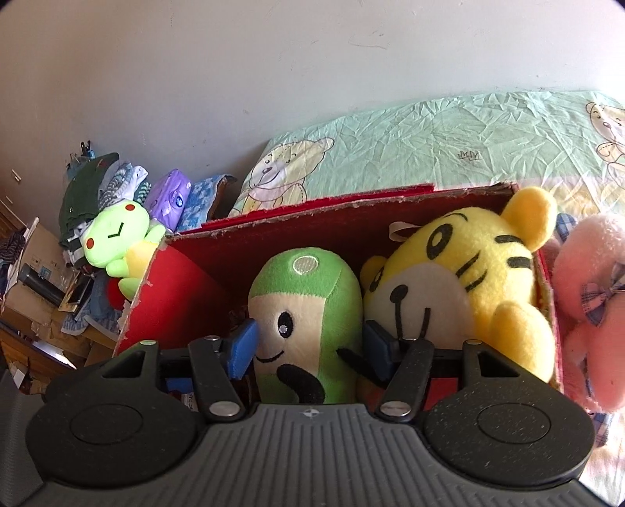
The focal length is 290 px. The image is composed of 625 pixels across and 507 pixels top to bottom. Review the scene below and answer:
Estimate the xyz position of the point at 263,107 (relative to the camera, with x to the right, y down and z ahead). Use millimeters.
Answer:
(-102, -300, 542)

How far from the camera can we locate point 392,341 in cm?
9.9

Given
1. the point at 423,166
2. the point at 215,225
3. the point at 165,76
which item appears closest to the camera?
the point at 215,225

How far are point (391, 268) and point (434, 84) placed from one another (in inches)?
17.38

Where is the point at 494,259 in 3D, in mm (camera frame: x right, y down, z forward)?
(77, 3, 107)

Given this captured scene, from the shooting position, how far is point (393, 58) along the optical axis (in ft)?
1.33

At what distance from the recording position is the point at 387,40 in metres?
0.38

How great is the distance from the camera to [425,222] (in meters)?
0.17

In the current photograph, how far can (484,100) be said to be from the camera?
39.0 centimetres

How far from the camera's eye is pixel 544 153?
28.3 cm

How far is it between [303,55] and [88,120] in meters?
0.67

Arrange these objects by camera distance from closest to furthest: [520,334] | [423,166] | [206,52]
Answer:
1. [520,334]
2. [423,166]
3. [206,52]

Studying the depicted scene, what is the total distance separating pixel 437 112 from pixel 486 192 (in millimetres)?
360

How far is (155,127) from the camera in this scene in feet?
2.02

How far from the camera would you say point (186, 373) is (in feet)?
0.27

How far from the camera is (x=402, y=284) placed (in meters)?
0.14

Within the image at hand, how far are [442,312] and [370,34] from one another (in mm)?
468

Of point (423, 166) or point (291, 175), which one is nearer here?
point (423, 166)

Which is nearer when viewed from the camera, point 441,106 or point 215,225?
point 215,225

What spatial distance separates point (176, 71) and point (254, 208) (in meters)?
0.37

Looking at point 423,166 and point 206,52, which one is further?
point 206,52

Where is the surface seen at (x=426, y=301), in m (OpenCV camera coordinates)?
(0.052, 0.022, 0.127)

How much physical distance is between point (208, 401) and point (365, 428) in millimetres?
35
